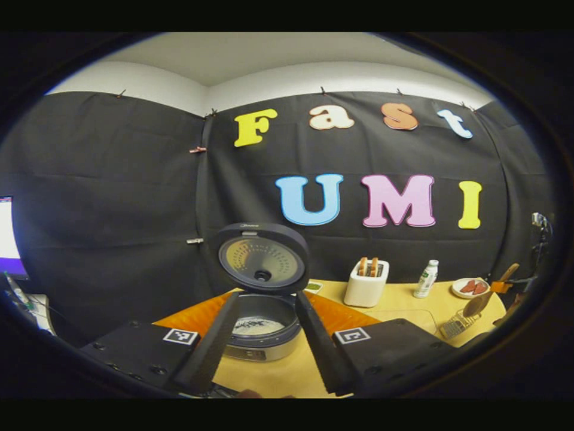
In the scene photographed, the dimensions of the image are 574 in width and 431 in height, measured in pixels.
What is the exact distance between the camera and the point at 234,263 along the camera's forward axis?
47.0 centimetres

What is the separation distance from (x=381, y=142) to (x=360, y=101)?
29.0cm

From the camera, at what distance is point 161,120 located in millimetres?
850

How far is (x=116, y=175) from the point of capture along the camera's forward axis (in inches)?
26.00

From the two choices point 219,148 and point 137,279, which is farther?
point 219,148

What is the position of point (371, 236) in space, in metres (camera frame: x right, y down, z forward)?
(0.415, 0.112, 0.869)

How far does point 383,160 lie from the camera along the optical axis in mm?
812

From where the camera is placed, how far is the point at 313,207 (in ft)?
3.082

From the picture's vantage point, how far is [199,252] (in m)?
1.186

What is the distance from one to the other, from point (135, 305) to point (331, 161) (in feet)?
4.581

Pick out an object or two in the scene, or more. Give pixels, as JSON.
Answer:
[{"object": "spoon", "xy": [477, 304]}, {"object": "rice cooker", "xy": [260, 335]}, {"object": "lit screen", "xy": [2, 230]}, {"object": "wire holder", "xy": [455, 327]}]

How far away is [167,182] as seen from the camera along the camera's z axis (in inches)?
37.60

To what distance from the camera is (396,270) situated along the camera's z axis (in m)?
0.816

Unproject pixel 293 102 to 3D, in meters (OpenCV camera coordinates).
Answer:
(0.059, -0.741, 0.923)

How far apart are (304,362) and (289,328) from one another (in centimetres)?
11.8

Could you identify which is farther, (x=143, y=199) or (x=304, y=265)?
(x=143, y=199)

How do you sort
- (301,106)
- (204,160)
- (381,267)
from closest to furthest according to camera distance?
(381,267) → (301,106) → (204,160)

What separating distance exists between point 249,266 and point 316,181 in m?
0.615
